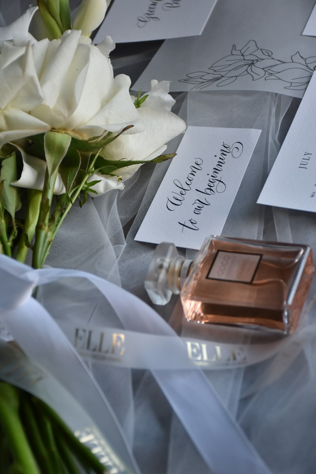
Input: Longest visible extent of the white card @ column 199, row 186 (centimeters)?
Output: It measures roughly 8.8cm.
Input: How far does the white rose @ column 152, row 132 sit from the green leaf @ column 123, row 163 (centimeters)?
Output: That's roughly 2.8cm.
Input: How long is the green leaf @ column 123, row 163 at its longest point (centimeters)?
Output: Around 4.6cm long.
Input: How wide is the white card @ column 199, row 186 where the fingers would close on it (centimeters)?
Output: Maybe 4.6cm.
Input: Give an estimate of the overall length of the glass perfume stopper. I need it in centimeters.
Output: close to 3.2cm
